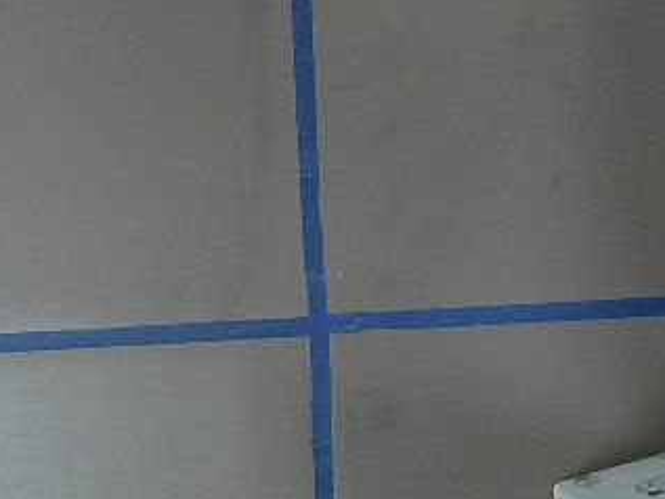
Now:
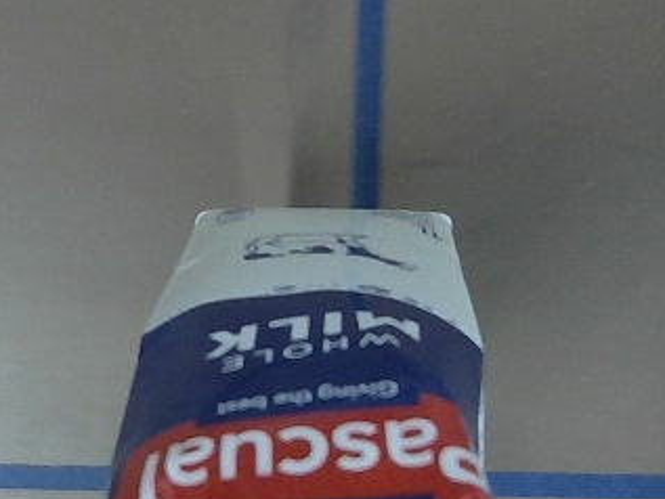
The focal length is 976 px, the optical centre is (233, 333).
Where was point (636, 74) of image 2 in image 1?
[488, 12]
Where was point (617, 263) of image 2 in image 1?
[490, 148]
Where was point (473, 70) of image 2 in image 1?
[372, 18]
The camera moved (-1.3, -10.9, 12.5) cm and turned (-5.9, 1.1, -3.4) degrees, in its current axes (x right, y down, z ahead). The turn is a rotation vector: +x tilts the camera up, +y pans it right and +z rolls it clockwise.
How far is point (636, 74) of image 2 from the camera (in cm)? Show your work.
Same point in image 1: (488, 12)
Lens distortion: small
Without the rotation = (488, 12) rotated by (5.9, -1.1, 3.4) degrees = (500, -86)
Parallax in y = -86 - 74 = -160 px
Pixels from centre = -86 - 333 = -419 px
Depth = (focal length * move down - pixels from centre * move ahead) / parallax = (976 * (-10.9) - (-419) * 12.5) / (-160) = (-10638.4 - (-5237.5)) / (-160) = -5400.9 / (-160) = 33.8 cm
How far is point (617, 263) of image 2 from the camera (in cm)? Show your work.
Same point in image 1: (490, 148)
Lens distortion: small
Without the rotation = (490, 148) rotated by (5.9, -1.1, 3.4) degrees = (490, 58)
Parallax in y = 58 - 263 = -205 px
Pixels from centre = 58 - 333 = -275 px
Depth = (focal length * move down - pixels from centre * move ahead) / parallax = (976 * (-10.9) - (-275) * 12.5) / (-205) = (-10638.4 - (-3437.5)) / (-205) = -7200.9 / (-205) = 35.1 cm
